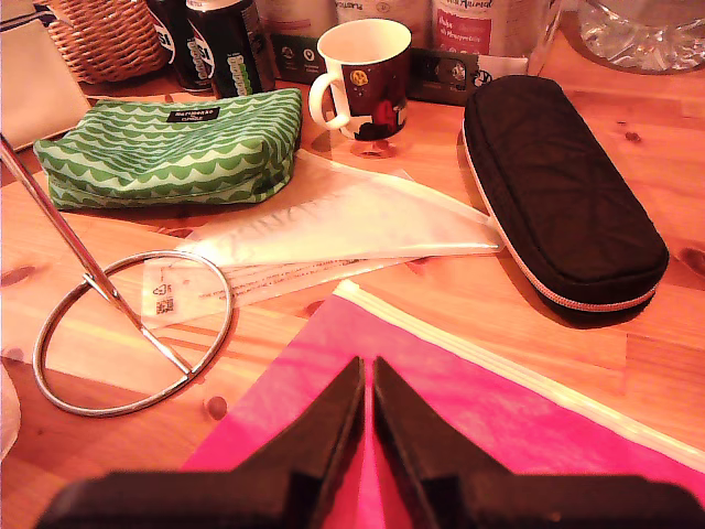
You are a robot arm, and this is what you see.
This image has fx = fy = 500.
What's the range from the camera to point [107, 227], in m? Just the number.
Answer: 0.43
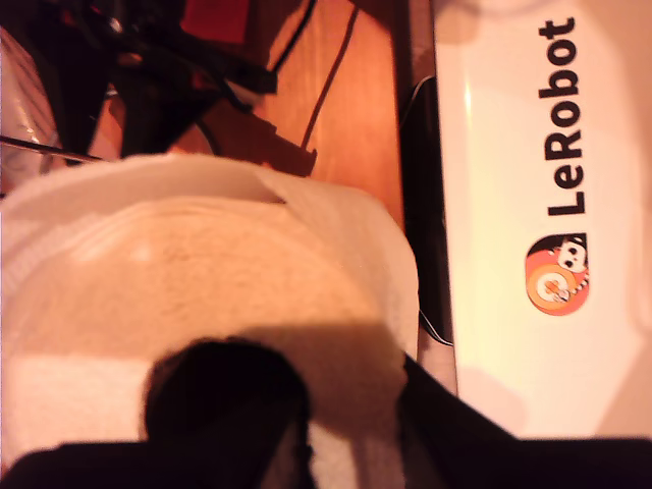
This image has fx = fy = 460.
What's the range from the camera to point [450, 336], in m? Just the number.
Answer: 0.30
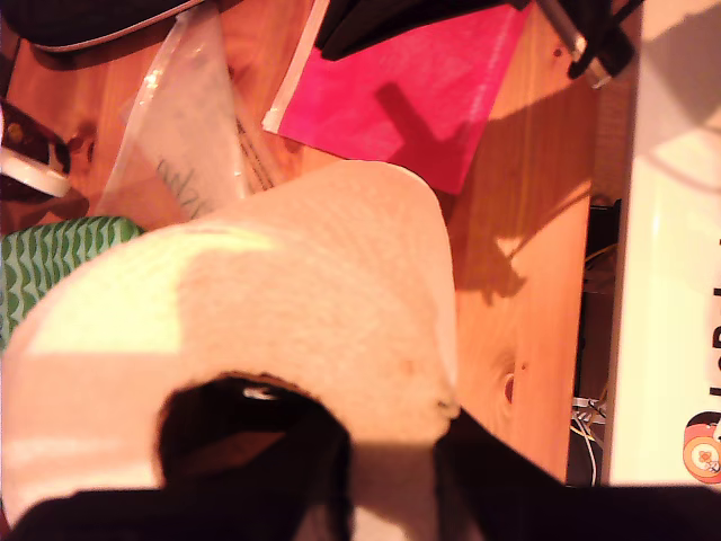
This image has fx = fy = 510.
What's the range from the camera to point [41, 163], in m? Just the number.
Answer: 0.41
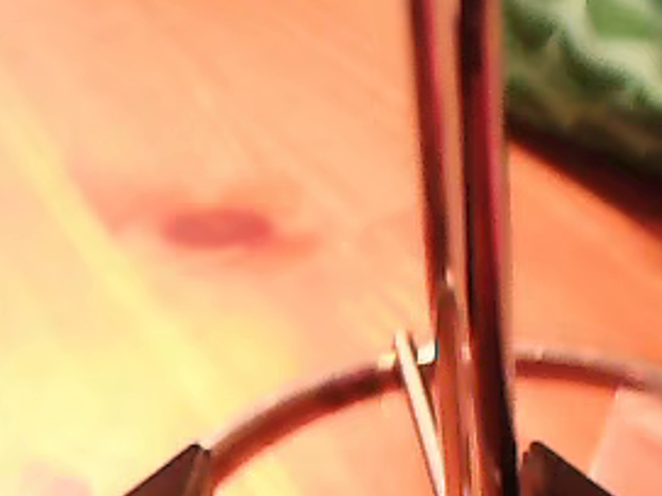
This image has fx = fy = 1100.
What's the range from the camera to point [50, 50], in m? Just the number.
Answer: 0.35
